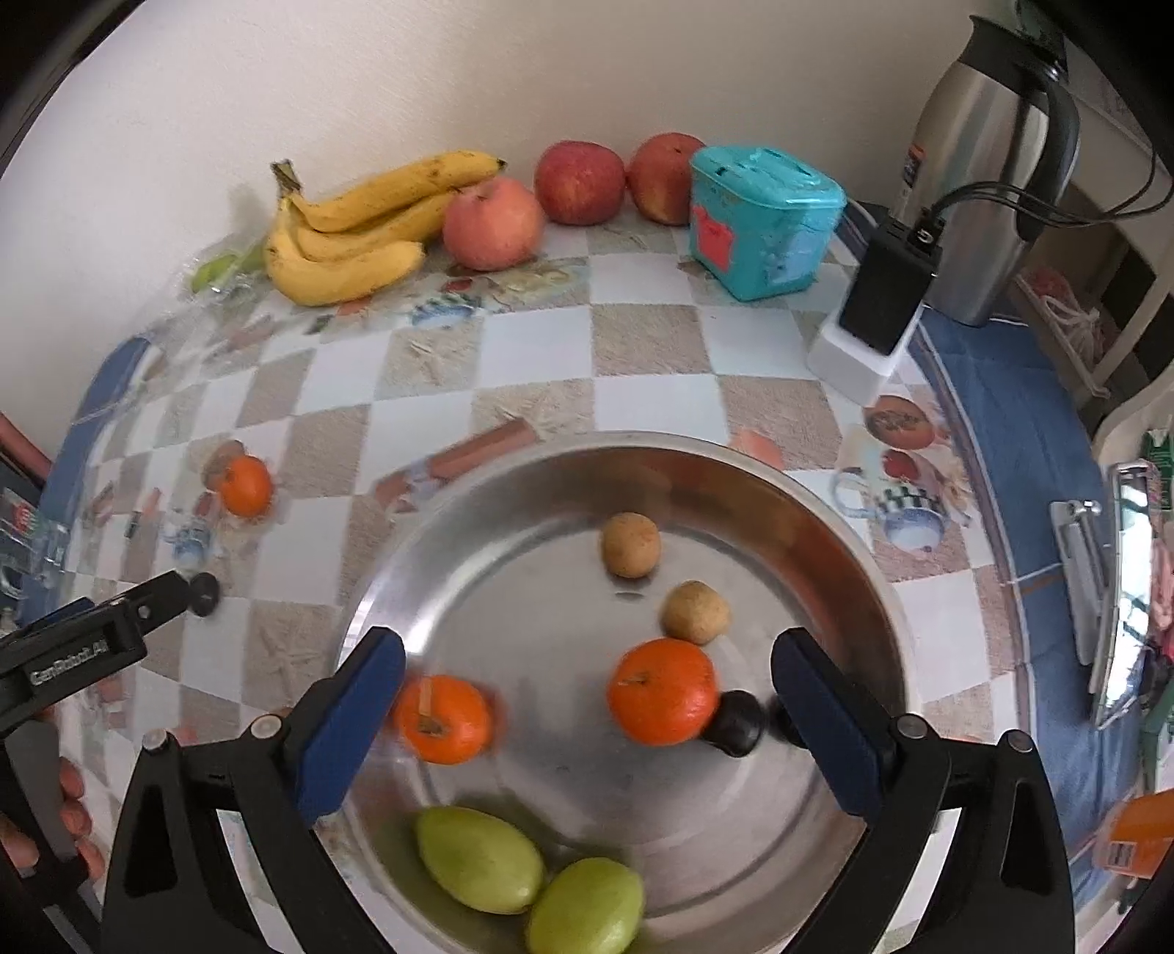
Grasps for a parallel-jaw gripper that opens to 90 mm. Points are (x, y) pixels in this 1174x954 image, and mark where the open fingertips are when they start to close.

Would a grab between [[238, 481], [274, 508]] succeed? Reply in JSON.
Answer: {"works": true}

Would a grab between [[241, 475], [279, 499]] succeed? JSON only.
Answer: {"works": true}

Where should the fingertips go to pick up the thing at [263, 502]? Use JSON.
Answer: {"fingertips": [[221, 517], [286, 456]]}

